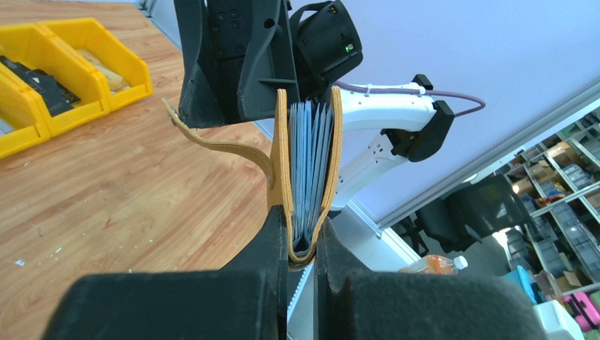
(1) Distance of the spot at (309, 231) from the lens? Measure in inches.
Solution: Roughly 4.3 in
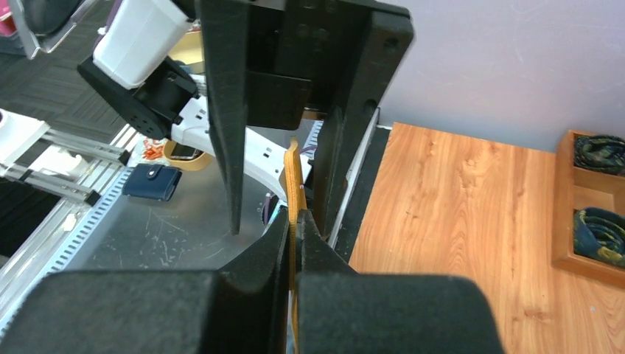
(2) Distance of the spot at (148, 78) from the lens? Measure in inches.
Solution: Roughly 15.8 in
